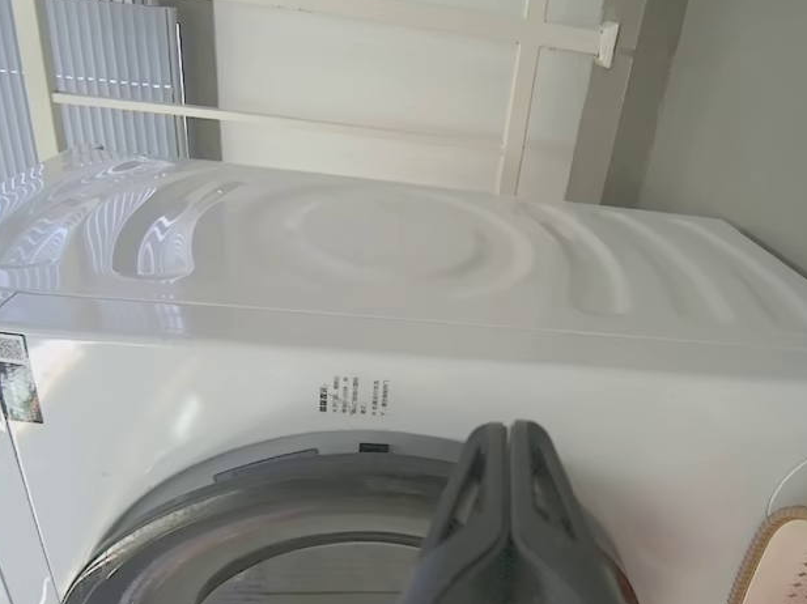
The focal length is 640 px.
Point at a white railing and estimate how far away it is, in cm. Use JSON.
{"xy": [532, 33], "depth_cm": 104.0}
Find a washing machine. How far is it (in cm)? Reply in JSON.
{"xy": [166, 362], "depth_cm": 38.8}
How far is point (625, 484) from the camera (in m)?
0.473
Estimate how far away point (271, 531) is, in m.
0.428
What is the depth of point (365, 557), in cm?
49.5
